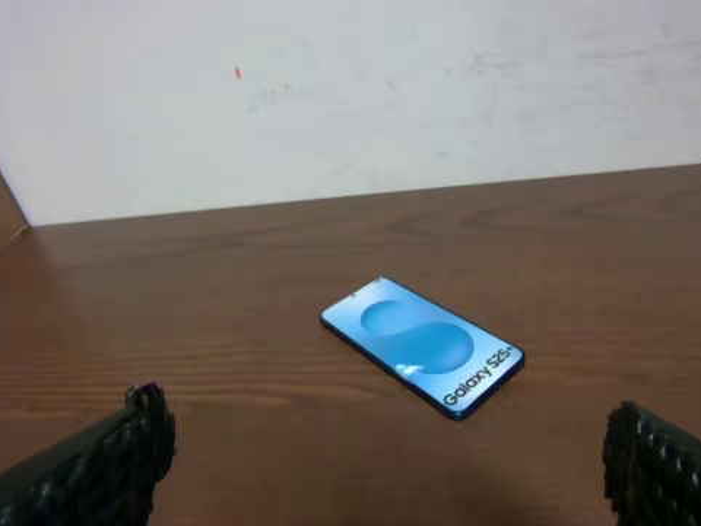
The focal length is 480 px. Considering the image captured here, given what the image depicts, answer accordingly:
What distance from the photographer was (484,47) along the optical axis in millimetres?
521

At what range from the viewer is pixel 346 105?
0.569m

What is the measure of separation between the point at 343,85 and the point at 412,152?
115mm

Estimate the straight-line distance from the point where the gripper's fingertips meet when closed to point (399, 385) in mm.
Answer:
241

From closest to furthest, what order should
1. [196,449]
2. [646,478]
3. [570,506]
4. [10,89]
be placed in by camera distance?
1. [646,478]
2. [570,506]
3. [196,449]
4. [10,89]

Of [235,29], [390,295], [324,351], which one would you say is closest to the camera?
[324,351]

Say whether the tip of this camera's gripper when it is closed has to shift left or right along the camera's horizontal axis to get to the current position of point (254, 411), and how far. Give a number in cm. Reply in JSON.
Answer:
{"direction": "left", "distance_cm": 7.2}

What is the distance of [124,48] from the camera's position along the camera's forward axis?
562mm

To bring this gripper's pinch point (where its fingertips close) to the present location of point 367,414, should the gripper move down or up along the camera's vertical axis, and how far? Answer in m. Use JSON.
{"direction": "down", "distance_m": 0.066}

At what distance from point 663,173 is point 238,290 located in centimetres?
51.1

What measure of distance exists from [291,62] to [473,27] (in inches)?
8.23

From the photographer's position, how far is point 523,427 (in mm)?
282

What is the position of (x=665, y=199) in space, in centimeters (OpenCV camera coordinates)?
(34.4, -7.0, 49.0)

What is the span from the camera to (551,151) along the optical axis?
1.885ft

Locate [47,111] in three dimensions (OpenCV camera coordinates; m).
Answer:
(-0.372, -0.186, 0.611)

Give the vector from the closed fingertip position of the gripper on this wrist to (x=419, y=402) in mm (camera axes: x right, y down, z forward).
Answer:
(40, 59, 218)

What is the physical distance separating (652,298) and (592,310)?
5.1 centimetres

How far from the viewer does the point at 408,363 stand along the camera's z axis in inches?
13.20

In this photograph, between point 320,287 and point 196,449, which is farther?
point 320,287

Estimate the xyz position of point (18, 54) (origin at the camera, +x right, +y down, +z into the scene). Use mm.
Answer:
(-385, -242, 579)

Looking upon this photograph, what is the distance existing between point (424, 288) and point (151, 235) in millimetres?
375

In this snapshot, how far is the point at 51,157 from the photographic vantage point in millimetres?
642

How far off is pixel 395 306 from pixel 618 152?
0.387 meters

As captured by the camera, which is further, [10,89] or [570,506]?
[10,89]

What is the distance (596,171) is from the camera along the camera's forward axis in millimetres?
580

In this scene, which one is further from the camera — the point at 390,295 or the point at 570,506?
the point at 390,295

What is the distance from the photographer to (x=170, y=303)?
471 millimetres
